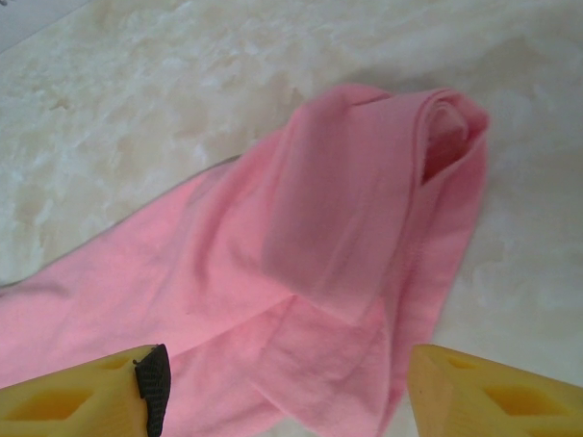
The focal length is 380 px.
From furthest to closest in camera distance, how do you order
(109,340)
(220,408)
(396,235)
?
1. (109,340)
2. (220,408)
3. (396,235)

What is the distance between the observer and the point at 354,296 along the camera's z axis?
0.538 feet

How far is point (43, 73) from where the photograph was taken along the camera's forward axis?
37.1 cm

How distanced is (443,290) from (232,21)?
0.24 m

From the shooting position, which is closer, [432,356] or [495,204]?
[432,356]

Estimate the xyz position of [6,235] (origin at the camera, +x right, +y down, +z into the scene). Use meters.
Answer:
(-0.249, 0.015, 0.323)

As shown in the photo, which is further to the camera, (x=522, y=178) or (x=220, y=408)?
(x=220, y=408)

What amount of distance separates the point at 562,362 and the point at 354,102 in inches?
5.78

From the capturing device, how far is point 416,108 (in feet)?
0.57

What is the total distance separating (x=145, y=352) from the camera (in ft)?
0.28

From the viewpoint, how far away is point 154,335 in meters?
0.21

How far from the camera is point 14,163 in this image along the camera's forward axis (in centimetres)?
34.9

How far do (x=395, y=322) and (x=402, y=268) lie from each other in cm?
2.6

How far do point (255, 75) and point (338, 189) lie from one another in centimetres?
12.4

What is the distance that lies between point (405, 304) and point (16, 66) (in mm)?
457

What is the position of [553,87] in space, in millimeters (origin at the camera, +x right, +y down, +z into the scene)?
(124, -62, 179)

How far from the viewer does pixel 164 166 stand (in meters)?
0.27

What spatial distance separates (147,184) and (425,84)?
193 millimetres

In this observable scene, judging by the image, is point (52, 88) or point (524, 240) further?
point (52, 88)

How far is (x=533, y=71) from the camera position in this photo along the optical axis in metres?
0.18

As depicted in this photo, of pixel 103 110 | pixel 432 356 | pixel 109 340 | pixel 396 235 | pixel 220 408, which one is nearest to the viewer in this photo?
pixel 432 356

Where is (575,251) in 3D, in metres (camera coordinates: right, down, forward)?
(0.119, 0.014, 0.158)

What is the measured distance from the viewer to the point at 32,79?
0.38 m
